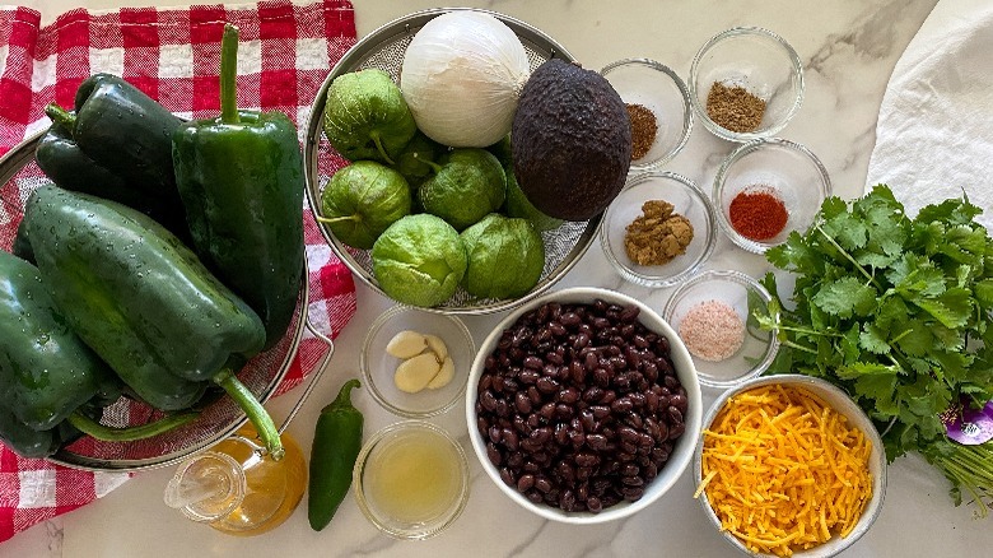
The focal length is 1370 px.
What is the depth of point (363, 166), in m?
0.865
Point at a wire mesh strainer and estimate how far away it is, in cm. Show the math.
Position in the image: (330, 161)
Edge pixels: (353, 49), (539, 293)
Apparent span = sqrt((539 - 353)^2 + (293 - 49)^2) = 307 px
True span: about 20.5 cm
Depth = focal length * true span / apparent span = 1370 * 20.5 / 307 = 91.5 cm
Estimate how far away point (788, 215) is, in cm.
98.2
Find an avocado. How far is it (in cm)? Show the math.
Position in the image: (570, 142)
Edge pixels: (564, 61), (577, 219)
Apparent span = sqrt((577 - 564)^2 + (219 - 61)^2) = 159 px
True span: about 9.6 cm
Depth = focal length * true span / apparent span = 1370 * 9.6 / 159 = 82.7 cm
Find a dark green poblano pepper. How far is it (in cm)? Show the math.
Position in the image: (246, 200)
Edge pixels: (225, 27), (274, 343)
Apparent span = sqrt((274 - 225)^2 + (343 - 27)^2) = 320 px
True span: about 19.0 cm
Depth = focal length * true span / apparent span = 1370 * 19.0 / 320 = 81.3 cm
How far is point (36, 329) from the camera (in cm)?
79.0
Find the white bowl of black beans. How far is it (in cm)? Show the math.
Position in the image: (583, 407)
Edge pixels: (494, 328), (672, 483)
Apparent span = sqrt((672 - 494)^2 + (483 - 328)^2) = 236 px
True span: about 15.2 cm
Depth = focal length * true span / apparent span = 1370 * 15.2 / 236 = 88.2 cm
